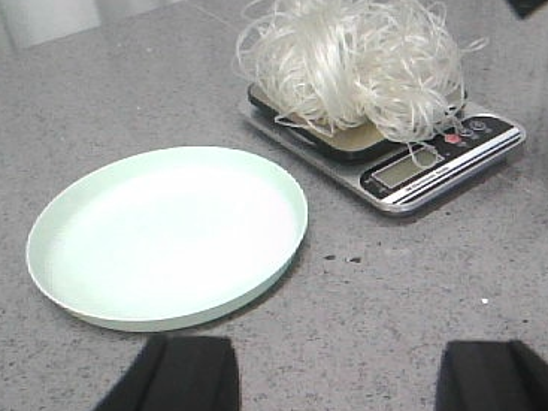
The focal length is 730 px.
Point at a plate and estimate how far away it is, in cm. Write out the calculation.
Pixel: (172, 235)
Edges: (31, 273), (306, 204)
Size in the image = √((306 - 31)² + (273 - 204)²) = 284 px
True size ≈ 17.9 cm
Distance from the camera = focal length × true size / size in the image = 730 × 17.9 / 284 = 46.0 cm
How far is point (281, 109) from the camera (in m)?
0.564
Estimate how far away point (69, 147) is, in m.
0.611
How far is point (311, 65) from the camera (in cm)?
52.3
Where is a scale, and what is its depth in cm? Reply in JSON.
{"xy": [375, 168], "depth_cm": 52.7}
